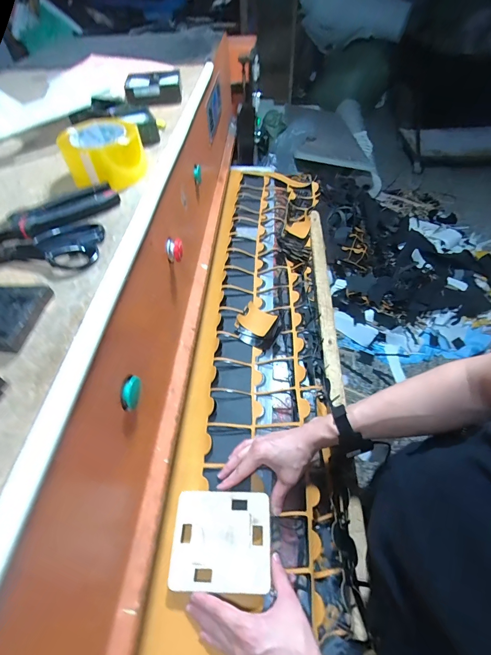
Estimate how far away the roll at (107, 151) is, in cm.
47.9
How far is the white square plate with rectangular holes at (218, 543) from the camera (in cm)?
48.4
